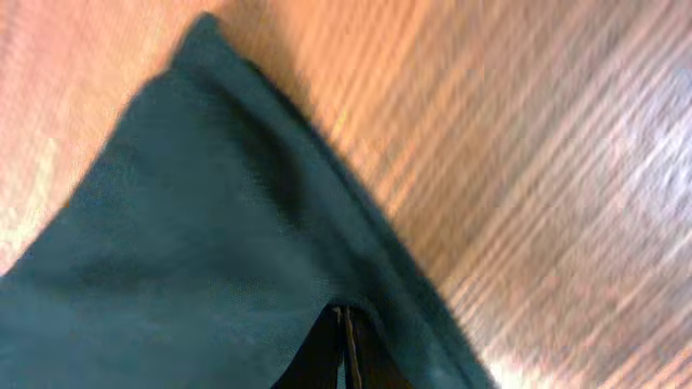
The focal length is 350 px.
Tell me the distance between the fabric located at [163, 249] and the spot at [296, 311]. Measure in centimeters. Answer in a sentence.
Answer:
The vector from the fabric located at [163, 249] to the spot at [296, 311] has a length of 5.3 centimeters.
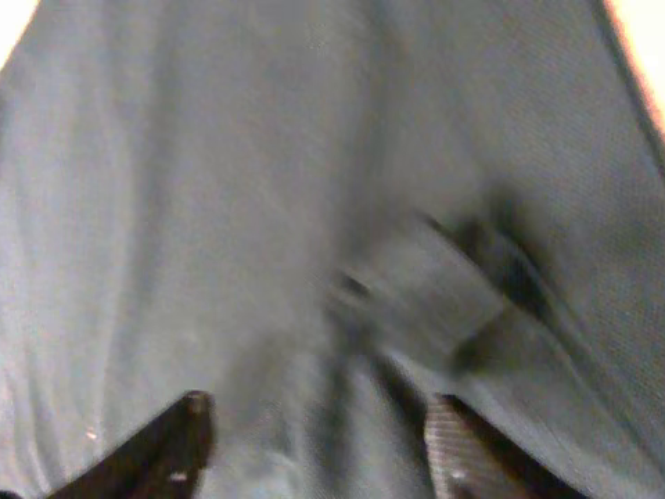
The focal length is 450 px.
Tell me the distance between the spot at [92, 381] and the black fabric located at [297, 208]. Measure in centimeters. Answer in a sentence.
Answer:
The vector from the spot at [92, 381] to the black fabric located at [297, 208] has a length of 18.3 centimeters.
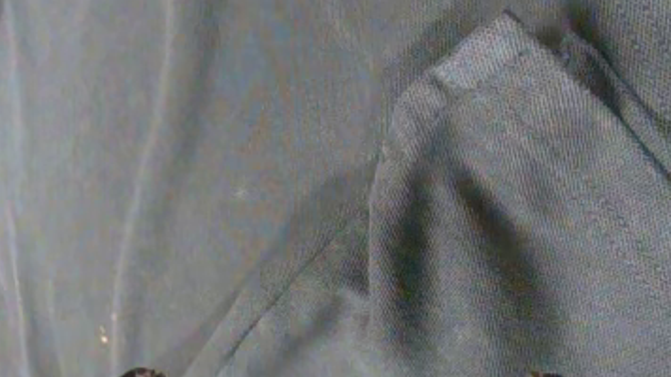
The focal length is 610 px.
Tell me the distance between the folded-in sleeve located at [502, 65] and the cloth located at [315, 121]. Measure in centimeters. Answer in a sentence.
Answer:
The vector from the folded-in sleeve located at [502, 65] to the cloth located at [315, 121] has a length of 6.6 centimeters.
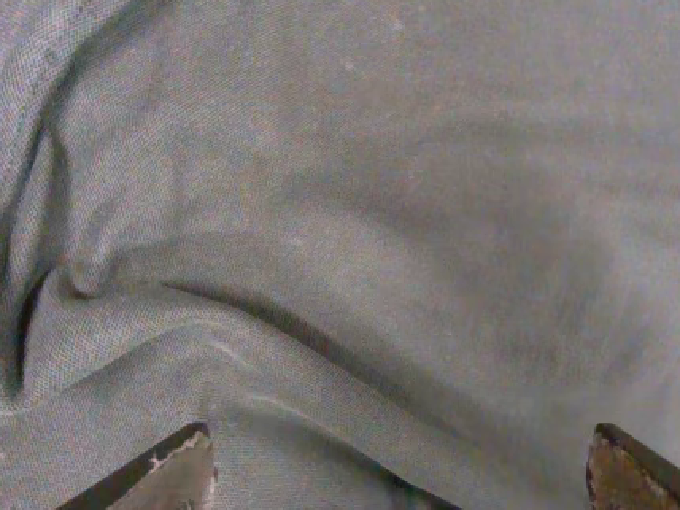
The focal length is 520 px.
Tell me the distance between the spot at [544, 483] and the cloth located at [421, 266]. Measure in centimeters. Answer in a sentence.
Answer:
The vector from the spot at [544, 483] to the cloth located at [421, 266] has a length of 11.4 centimeters.
